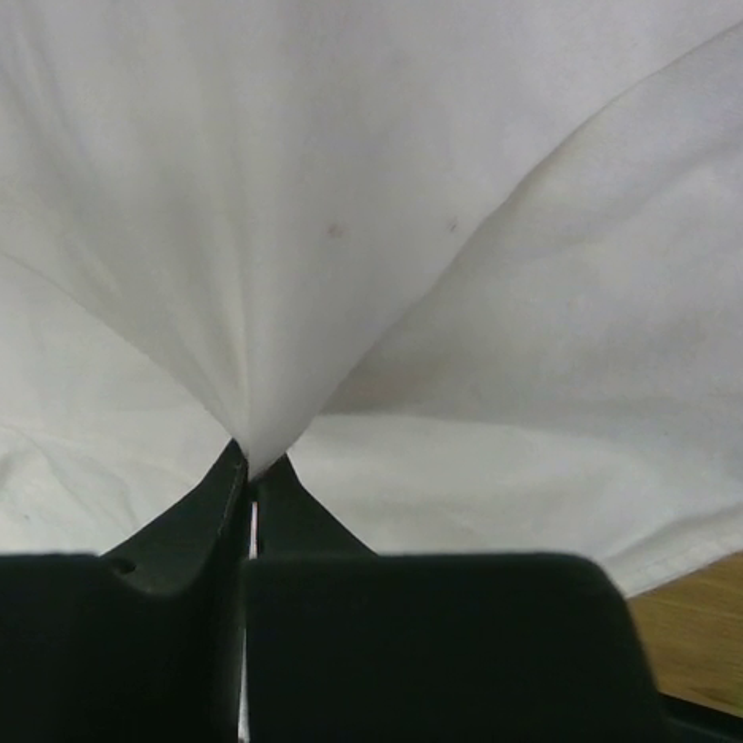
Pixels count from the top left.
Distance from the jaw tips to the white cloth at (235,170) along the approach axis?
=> The white cloth at (235,170) is 42 millimeters ahead.
